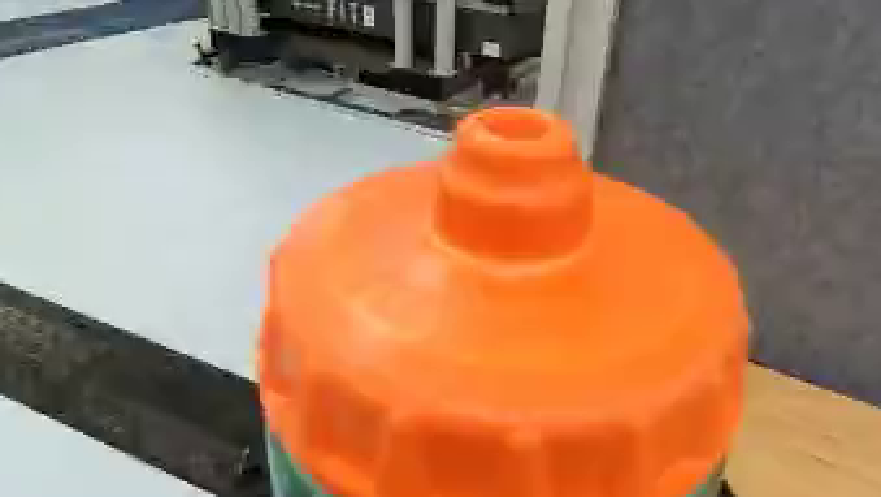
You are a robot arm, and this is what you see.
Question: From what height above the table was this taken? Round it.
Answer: ~29 cm.

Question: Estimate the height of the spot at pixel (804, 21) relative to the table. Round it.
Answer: ~23 cm.

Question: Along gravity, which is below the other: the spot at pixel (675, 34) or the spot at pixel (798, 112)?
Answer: The spot at pixel (798, 112).

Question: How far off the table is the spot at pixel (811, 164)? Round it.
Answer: ~15 cm.

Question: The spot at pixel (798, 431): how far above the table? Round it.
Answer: ~0 cm.

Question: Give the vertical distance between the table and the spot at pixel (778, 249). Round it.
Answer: ~9 cm.

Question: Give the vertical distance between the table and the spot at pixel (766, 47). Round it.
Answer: ~21 cm.

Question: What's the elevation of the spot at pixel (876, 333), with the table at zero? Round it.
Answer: ~5 cm.

